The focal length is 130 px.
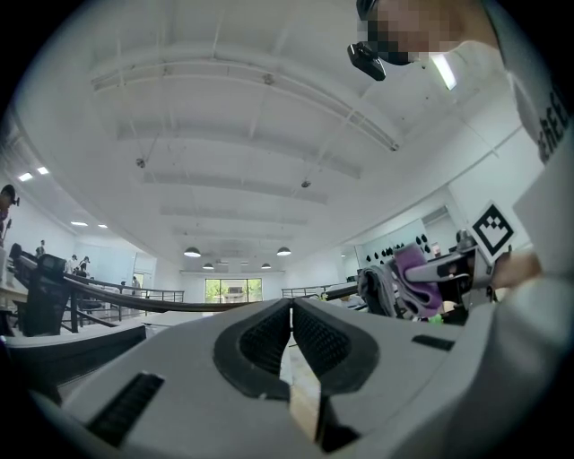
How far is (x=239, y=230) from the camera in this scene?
16.943ft

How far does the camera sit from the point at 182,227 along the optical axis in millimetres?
4345

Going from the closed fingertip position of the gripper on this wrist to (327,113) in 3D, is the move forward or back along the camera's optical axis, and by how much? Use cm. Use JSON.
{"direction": "forward", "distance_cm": 174.1}

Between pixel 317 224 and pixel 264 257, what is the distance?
347.4 centimetres

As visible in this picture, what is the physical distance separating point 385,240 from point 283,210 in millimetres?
3910

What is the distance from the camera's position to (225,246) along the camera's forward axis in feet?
18.91

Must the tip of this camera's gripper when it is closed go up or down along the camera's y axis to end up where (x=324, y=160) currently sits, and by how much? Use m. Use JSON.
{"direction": "up", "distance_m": 1.626}

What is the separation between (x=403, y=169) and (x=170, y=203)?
21.038 feet

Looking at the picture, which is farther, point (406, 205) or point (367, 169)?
point (367, 169)

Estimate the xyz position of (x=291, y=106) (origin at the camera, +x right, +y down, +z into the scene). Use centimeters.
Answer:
(6.2, -198.9, 174.6)

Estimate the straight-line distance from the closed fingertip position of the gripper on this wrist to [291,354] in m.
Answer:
0.77

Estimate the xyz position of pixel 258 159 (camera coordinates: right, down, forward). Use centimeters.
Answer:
(-65.3, -155.5, 278.3)

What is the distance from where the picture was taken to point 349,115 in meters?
1.70

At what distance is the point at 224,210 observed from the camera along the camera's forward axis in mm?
4184

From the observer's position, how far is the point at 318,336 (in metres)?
0.07

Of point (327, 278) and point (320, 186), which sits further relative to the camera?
point (327, 278)

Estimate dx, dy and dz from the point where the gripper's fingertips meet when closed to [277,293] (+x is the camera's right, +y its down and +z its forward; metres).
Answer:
(-0.530, 3.181, 6.217)

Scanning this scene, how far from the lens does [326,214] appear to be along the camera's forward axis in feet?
15.28

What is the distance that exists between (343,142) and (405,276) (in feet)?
10.23

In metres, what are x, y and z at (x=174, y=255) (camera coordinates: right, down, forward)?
(-5.152, 1.199, 5.020)

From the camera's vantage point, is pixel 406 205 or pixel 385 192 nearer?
pixel 406 205

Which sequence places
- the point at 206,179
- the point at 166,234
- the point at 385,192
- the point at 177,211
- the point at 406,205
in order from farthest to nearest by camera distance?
the point at 166,234 → the point at 177,211 → the point at 206,179 → the point at 385,192 → the point at 406,205

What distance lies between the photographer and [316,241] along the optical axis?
16.610ft

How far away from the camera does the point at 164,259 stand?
468.6cm

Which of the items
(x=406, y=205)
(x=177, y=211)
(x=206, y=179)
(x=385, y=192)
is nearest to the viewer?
(x=406, y=205)

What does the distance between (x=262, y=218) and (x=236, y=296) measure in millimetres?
3965

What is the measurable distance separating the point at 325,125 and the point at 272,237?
4648mm
